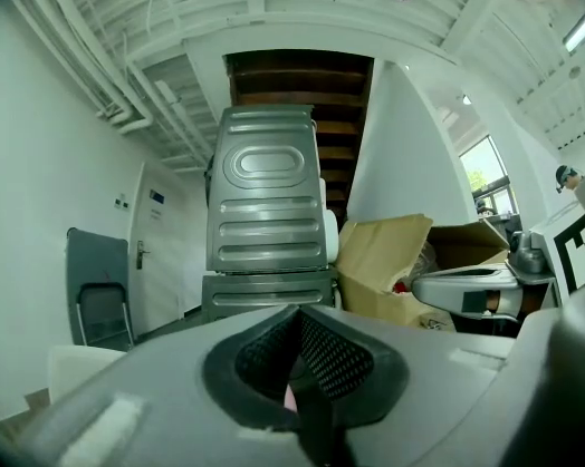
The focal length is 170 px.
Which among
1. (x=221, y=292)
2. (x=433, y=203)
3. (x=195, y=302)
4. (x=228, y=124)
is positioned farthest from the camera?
(x=195, y=302)

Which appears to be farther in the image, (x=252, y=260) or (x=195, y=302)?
(x=195, y=302)

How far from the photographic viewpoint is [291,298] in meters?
0.597

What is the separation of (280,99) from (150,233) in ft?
6.752

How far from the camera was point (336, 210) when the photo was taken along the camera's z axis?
2.188 metres

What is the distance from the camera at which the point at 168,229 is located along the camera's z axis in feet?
6.670

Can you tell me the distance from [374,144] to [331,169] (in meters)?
0.539

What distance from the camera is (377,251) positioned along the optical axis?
1.758 feet

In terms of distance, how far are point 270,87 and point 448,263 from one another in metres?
1.758

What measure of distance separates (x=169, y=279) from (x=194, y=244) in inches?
26.59

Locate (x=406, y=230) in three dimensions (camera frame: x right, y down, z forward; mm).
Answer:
(347, -8, 454)

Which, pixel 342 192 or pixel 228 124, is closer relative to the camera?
pixel 228 124

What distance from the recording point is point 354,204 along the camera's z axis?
2142 millimetres

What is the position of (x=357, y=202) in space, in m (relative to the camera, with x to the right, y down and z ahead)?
(0.831, -0.395, 2.037)

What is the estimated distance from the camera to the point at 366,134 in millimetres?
1574

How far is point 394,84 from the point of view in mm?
945

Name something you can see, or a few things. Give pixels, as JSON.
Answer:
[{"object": "pink bottle", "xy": [288, 396]}]

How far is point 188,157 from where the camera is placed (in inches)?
74.87
